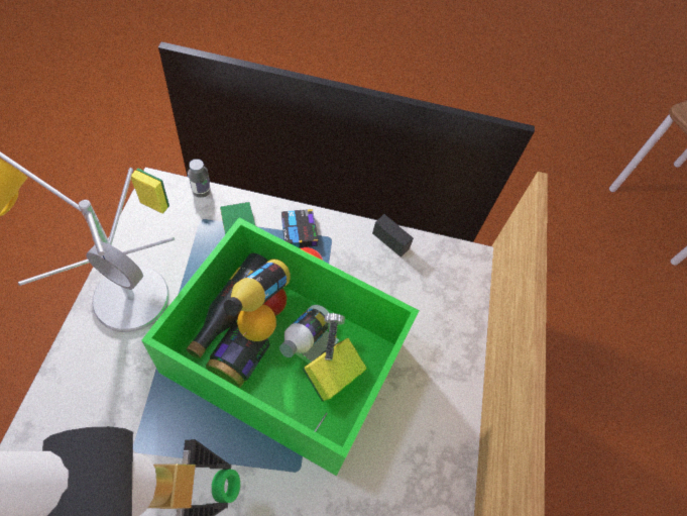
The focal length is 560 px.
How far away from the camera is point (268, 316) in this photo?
3.416 ft

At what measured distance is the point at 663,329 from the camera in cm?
202.4

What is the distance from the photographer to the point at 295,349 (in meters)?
1.057

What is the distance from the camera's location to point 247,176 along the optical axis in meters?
1.655

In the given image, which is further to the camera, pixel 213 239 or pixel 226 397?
pixel 213 239

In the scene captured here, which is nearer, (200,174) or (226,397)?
(226,397)

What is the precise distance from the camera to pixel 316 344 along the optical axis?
1155 millimetres

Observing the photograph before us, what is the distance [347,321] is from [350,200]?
536mm

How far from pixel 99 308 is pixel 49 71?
1.673 metres

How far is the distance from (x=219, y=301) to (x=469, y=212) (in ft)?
2.663

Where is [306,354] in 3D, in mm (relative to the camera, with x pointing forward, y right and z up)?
(1142, -76, -196)

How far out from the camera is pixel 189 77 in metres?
1.364

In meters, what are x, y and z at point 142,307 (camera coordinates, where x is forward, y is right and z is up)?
(1.173, -0.416, -0.102)

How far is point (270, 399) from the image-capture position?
1114 mm

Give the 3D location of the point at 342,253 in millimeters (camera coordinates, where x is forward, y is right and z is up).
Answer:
(1301, -2, 9)

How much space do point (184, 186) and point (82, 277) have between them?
784 millimetres

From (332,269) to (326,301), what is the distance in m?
0.134

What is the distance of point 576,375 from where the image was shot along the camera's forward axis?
1903 mm

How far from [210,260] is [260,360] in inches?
9.34

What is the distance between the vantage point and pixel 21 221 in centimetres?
199.4

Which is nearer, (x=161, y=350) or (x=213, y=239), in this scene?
(x=161, y=350)
